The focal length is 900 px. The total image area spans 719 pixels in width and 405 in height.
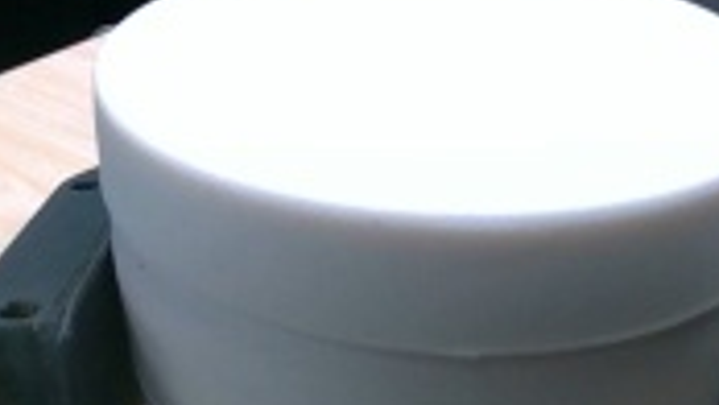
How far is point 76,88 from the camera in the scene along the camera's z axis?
2.000 ft

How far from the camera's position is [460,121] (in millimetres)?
67

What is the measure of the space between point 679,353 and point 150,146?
0.042 metres

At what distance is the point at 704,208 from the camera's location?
6.3 cm

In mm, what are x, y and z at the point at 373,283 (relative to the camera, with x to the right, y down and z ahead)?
(1, 5, 60)

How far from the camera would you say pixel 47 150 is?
1.731 ft

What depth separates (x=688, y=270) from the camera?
6.5 centimetres

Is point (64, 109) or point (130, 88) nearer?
point (130, 88)

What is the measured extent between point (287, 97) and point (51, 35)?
1639 millimetres

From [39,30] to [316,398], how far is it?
64.06 inches

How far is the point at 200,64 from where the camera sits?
7.6 centimetres

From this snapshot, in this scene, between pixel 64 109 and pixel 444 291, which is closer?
pixel 444 291

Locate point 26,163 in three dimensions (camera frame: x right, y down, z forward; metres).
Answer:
(-0.192, -0.023, 0.514)

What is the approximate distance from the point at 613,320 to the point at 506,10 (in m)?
0.037

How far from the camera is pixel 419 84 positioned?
7.3cm

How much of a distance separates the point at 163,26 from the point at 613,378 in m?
0.050

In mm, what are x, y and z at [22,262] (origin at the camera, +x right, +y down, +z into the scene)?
(-31, 5, 82)

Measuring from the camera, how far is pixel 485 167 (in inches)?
2.44

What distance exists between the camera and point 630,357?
6.6cm

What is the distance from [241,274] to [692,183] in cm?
3.1
